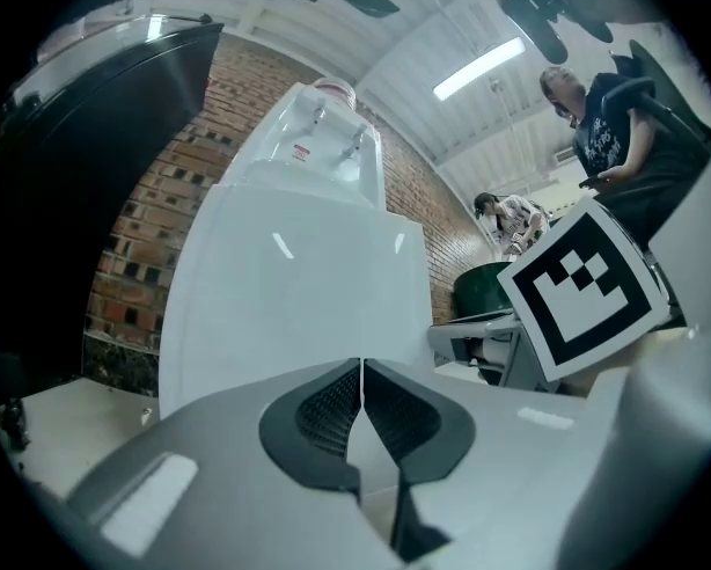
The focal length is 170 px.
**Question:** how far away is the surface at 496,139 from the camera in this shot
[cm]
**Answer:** Looks like 171.4 centimeters.

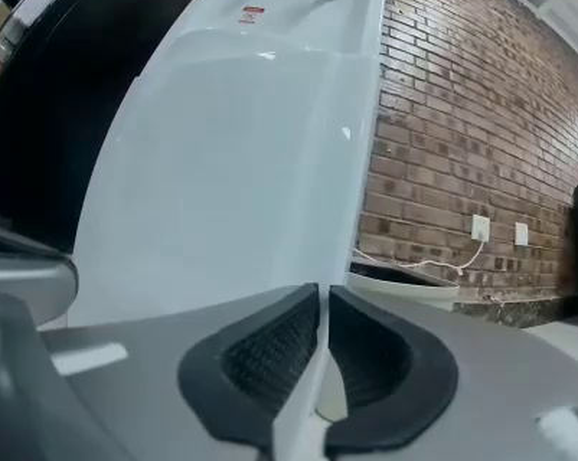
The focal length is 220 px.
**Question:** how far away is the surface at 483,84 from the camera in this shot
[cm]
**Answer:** Looks like 58.0 centimeters.

